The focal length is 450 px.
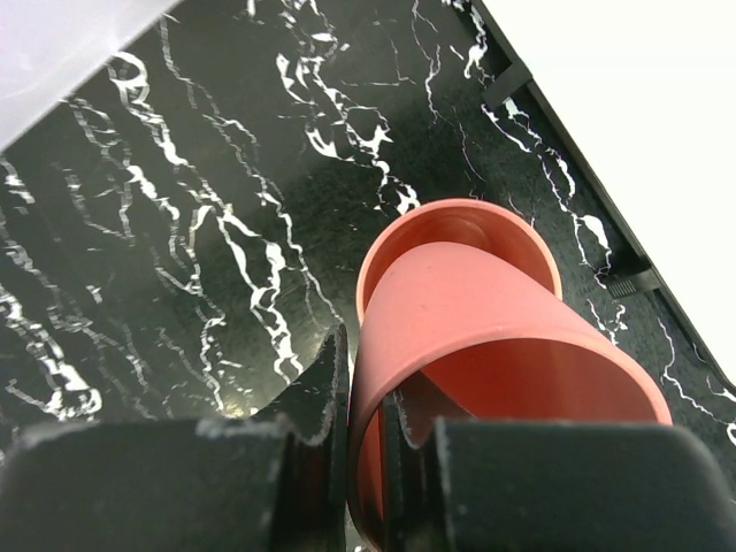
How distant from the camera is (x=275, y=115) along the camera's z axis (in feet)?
1.037

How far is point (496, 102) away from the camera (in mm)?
271

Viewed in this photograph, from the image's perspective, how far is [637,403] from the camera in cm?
10.0

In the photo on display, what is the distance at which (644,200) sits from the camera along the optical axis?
26.0 cm

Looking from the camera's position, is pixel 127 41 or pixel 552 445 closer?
pixel 552 445

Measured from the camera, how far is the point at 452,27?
0.947 ft

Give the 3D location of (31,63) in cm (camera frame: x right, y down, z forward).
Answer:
(-22.6, -14.4, 29.5)

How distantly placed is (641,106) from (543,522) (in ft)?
0.883

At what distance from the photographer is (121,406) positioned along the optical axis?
38.5 cm

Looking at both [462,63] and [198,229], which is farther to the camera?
[198,229]

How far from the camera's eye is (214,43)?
312mm

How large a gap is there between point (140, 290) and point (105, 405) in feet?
0.374

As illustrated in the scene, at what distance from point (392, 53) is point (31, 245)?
1.068 feet

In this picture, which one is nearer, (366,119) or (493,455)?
(493,455)

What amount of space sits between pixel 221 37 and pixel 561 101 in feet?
0.757

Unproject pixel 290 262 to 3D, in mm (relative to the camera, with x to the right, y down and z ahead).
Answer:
(-61, -14, 336)

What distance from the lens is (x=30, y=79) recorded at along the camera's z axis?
12.11 inches

